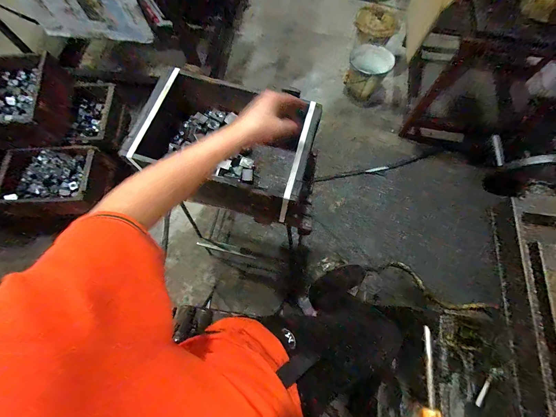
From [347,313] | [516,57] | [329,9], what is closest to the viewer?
[347,313]

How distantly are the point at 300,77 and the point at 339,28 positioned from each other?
1.171 feet

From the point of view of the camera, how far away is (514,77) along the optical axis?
1.181 metres

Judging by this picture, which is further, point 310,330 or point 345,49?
point 345,49

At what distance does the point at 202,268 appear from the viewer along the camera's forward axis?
3.940 ft

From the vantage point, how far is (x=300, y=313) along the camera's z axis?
1059mm

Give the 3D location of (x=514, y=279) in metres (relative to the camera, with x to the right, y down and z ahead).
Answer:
(0.396, 0.119, 0.417)

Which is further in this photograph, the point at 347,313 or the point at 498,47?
the point at 498,47

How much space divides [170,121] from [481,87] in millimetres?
1507

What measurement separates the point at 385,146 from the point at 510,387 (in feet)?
4.036

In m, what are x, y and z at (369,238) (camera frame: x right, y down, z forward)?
(0.450, 0.148, 1.224)

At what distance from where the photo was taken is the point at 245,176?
1.972 feet

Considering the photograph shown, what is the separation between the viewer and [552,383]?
351 mm

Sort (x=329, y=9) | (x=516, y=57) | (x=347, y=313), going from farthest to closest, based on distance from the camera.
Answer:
(x=329, y=9)
(x=516, y=57)
(x=347, y=313)

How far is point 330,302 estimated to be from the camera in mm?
1054

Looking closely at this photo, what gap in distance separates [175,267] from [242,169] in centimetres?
81.9

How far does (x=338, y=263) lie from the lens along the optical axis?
3.442ft

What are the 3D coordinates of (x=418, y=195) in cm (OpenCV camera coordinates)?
(79.2, -7.4, 140.2)

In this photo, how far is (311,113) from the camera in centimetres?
51.9

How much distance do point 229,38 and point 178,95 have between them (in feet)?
3.708

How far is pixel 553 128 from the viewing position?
1.152 m

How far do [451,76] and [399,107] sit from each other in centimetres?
27.2

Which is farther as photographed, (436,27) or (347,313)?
(436,27)
